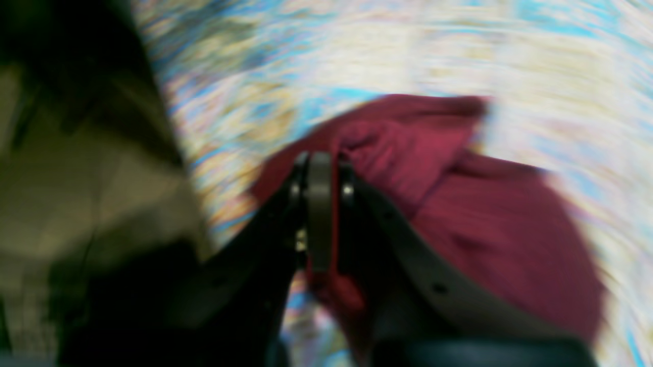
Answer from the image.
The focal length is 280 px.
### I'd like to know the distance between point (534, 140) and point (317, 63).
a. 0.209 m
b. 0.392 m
a.

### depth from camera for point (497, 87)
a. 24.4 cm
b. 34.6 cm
a.

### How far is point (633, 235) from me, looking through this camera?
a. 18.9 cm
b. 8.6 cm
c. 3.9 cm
a.

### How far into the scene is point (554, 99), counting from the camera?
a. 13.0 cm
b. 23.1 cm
b.

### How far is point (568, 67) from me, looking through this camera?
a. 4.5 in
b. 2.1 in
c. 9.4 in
c.

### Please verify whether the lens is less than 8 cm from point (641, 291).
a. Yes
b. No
b.

